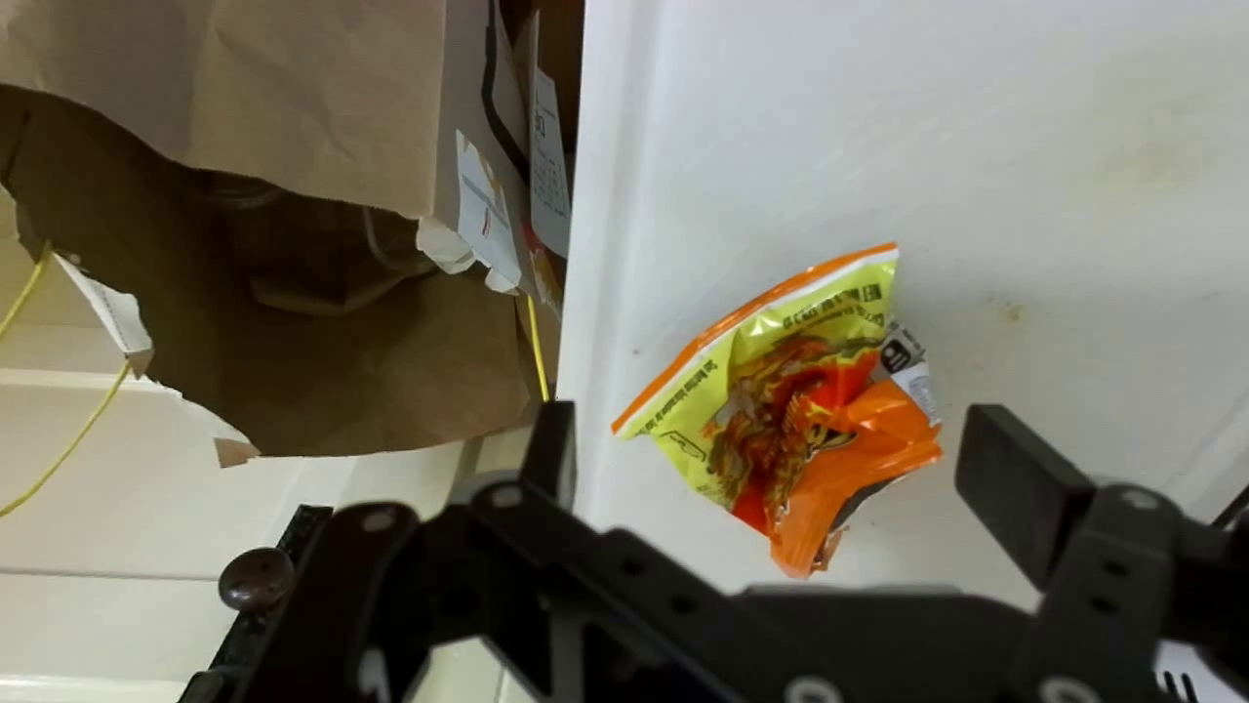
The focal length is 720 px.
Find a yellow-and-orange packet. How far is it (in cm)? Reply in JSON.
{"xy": [786, 416], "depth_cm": 28.2}
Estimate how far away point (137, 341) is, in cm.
37.3
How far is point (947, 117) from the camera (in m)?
0.215
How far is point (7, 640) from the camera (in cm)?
60.8
